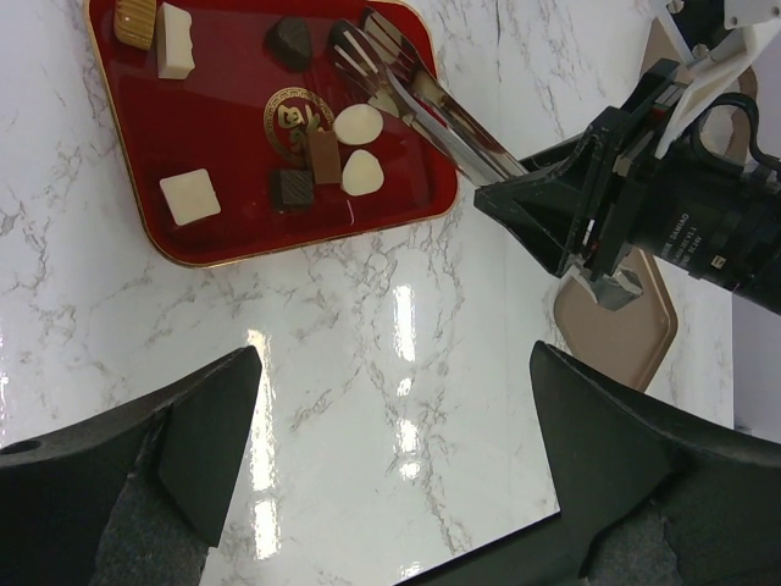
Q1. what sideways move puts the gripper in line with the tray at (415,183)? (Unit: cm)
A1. 1.7 centimeters to the right

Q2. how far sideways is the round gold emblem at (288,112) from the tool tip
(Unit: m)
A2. 0.073 meters to the left

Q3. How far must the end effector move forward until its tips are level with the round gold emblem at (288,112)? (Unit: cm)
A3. 22.7 centimeters

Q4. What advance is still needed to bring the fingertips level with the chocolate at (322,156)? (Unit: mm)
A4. 200 millimeters

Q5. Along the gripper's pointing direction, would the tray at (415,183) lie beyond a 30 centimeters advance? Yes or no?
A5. no

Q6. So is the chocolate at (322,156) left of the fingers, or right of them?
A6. left

